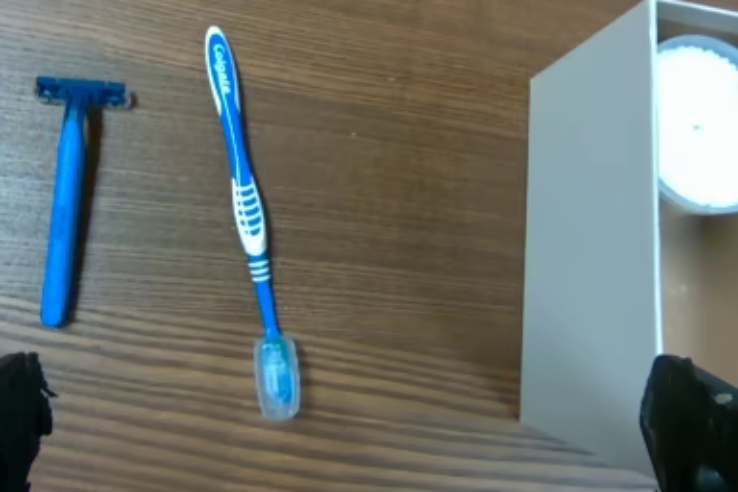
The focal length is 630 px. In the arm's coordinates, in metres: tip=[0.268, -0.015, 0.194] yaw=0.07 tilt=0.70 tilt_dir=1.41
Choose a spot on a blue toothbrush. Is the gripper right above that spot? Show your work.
Blue toothbrush: at (275, 354)
Going straight down, the gripper lands at: (261, 333)
Error right in the image ≈ 0.005 m
Error up in the image ≈ -0.008 m
Image right, in the arm's axes = (cos(yaw), sin(yaw)) = (cos(0.07), sin(0.07)) = (0.998, 0.070)
Image up, in the arm's axes = (-sin(yaw), cos(yaw)) = (-0.070, 0.998)
Move = error right * image right + error up * image up = 0.005 * (0.998, 0.070) + (-0.008) * (-0.070, 0.998) = (0.006, -0.008) m
Target = tip + move = (0.268, -0.015) + (0.006, -0.008) = (0.274, -0.023) m
Length of the move = sqrt(0.006^2 + (-0.008)^2) = 0.010 m
Lined up (within 0.02 m)? 0.010 < 0.02, so yes
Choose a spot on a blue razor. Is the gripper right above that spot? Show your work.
Blue razor: at (83, 95)
Going straight down, the gripper lands at: (261, 333)
Error right in the image ≈ -0.087 m
Error up in the image ≈ 0.106 m
Image right, in the arm's axes = (cos(yaw), sin(yaw)) = (cos(0.07), sin(0.07)) = (0.998, 0.070)
Image up, in the arm's axes = (-sin(yaw), cos(yaw)) = (-0.070, 0.998)
Move = error right * image right + error up * image up = -0.087 * (0.998, 0.070) + 0.106 * (-0.070, 0.998) = (-0.094, 0.100) m
Target = tip + move = (0.268, -0.015) + (-0.094, 0.100) = (0.174, 0.085) m
Length of the move = sqrt((-0.094)^2 + 0.100^2) = 0.137 m
Lined up (within 0.02 m)? 0.137 >= 0.02, so no
